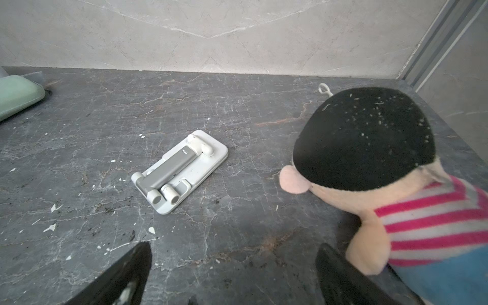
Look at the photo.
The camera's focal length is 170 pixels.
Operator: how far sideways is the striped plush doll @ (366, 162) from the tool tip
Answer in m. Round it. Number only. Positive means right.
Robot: 0.10
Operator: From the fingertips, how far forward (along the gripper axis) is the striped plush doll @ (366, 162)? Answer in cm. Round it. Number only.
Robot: 5
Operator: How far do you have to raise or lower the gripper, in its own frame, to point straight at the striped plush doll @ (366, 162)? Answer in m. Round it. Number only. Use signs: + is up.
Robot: 0.02
